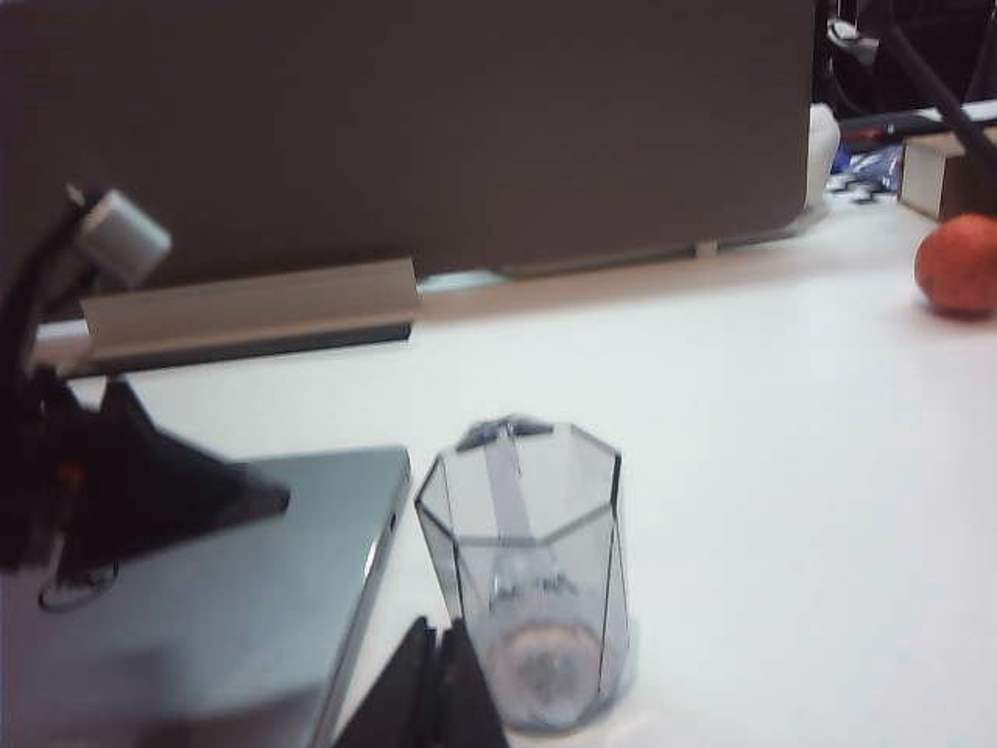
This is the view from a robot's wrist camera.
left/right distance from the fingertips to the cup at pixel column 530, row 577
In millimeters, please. I'd say 15mm right.
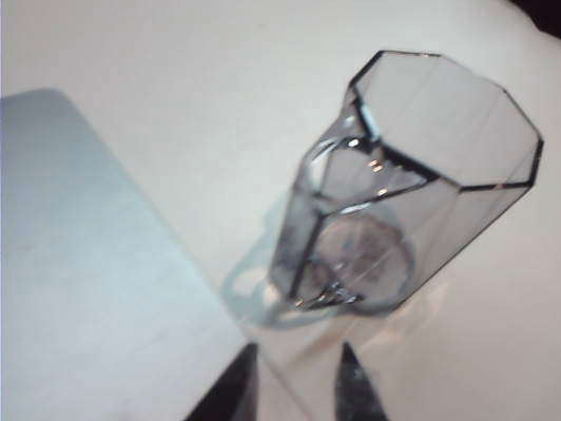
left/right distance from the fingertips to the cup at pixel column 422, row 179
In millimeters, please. I'd say 34mm right.
